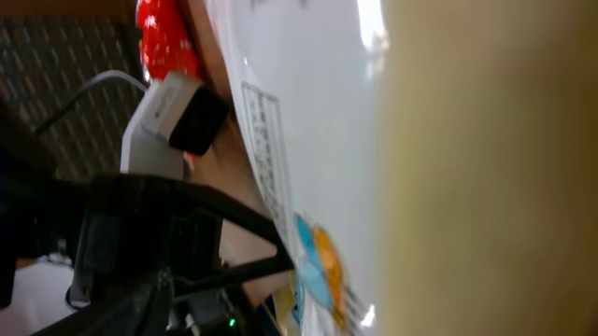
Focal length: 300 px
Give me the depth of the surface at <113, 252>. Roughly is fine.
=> 15cm.
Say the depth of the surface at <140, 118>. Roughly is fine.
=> 19cm.
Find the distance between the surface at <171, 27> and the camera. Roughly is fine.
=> 24cm.
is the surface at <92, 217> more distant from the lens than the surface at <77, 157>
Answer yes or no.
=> No.
